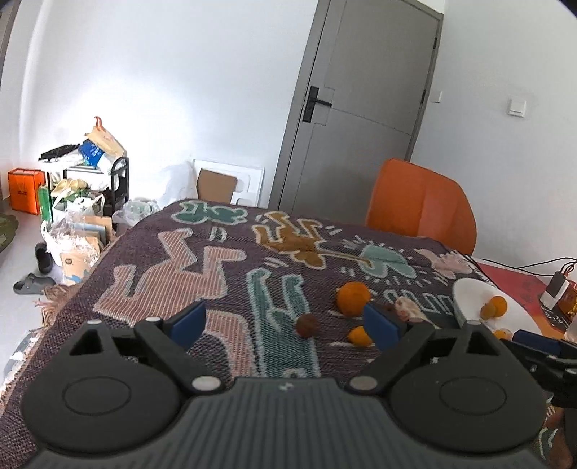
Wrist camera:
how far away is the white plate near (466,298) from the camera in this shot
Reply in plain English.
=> Somewhere near 13.9 inches.
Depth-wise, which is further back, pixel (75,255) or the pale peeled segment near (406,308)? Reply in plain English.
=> Looks like pixel (75,255).
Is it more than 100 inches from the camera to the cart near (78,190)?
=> nope
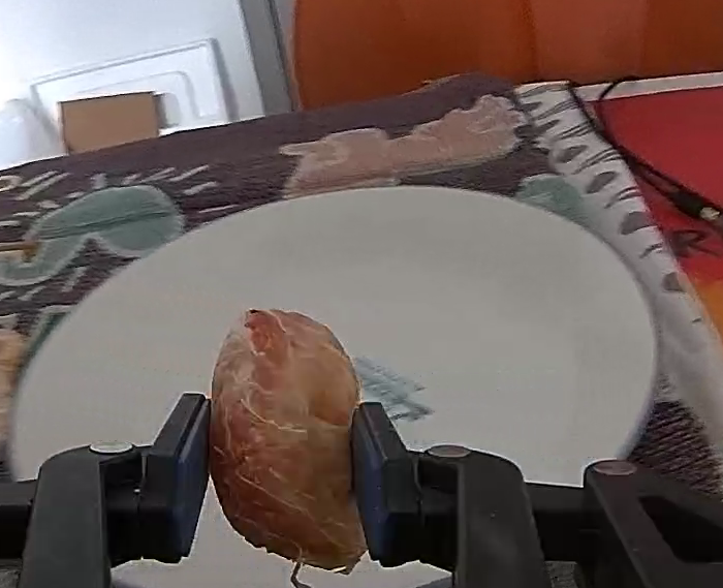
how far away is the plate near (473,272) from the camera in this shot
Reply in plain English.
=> Somewhere near 11.4 inches.
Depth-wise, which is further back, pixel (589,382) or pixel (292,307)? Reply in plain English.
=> Looks like pixel (292,307).
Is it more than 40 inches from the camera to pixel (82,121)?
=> yep
